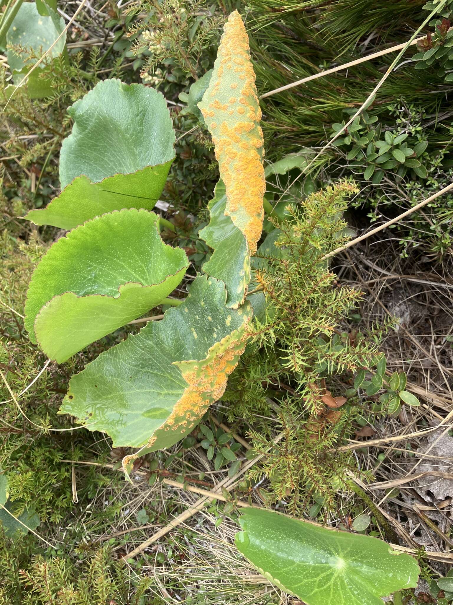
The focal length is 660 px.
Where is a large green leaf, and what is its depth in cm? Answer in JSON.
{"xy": [234, 161], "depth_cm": 42.5}
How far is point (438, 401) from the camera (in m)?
0.479
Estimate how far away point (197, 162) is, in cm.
55.6
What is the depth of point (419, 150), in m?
0.452
